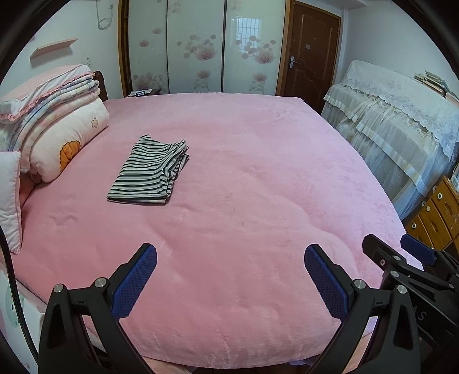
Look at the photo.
Along the viewing direction, how far away is the bed located at x=244, y=178? Answer in a sentence.
The bed located at x=244, y=178 sits about 59.6 centimetres away.

Has point x=165, y=262 got more than 16 centimetres of space between it and the camera? Answer yes or no.
Yes.

Find the distance between point x=194, y=334 and the camera. Tell me briefly.
25.7 centimetres, roughly.

At what distance from the camera does point x=258, y=82 appear? Tell me briefly.
Close to 197.7 centimetres.

How far back from the lens is point x=138, y=186? Answer in a sentence.
Point x=138, y=186 sits about 50.2 centimetres away.

Can you tell how far point x=268, y=330 is from the camera? Tell me briefly.
Roughly 27.3 centimetres from the viewpoint.

Say the depth of point x=143, y=62. Answer in a sentence.
The camera is 176.5 centimetres from point x=143, y=62.

please estimate depth for point x=188, y=213
Tell me briefly.
Looks like 47.3 centimetres.

